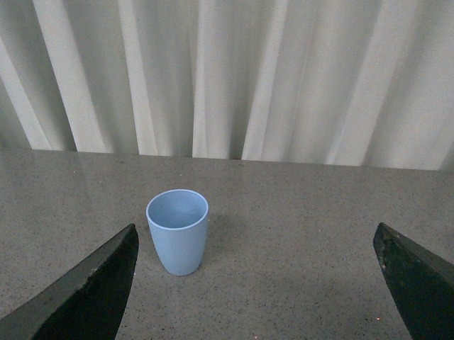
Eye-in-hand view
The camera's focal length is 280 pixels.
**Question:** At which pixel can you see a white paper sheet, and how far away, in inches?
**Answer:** Not visible.

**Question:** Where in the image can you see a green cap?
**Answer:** No green cap in this image.

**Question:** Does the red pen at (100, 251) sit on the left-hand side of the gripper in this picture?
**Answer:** Not found.

